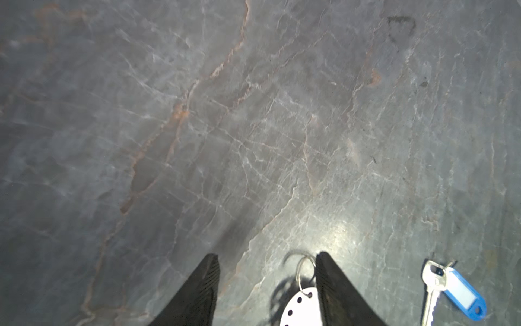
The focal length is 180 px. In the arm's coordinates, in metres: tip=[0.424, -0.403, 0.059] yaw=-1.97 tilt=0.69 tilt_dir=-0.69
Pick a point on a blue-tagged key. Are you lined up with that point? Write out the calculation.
Blue-tagged key: at (460, 292)
Where the gripper would land if lowered vertically: (249, 248)
Offset right in the picture ≈ 0.194 m
Offset up in the picture ≈ -0.047 m
Picture right, in the arm's axes = (cos(yaw), sin(yaw)) = (cos(-1.97), sin(-1.97)) = (-0.389, -0.921)
Picture up, in the arm's axes = (-sin(yaw), cos(yaw)) = (0.921, -0.389)
Move = offset right × picture right + offset up × picture up = 0.194 × (-0.389, -0.921) + (-0.047) × (0.921, -0.389) = (-0.119, -0.160) m
New position = tip + move = (0.424, -0.403) + (-0.119, -0.160) = (0.305, -0.563) m
Distance to move = √((-0.119)² + (-0.160)²) = 0.199 m
Lined up (within 0.02 m)? 0.199 ≥ 0.02, so no
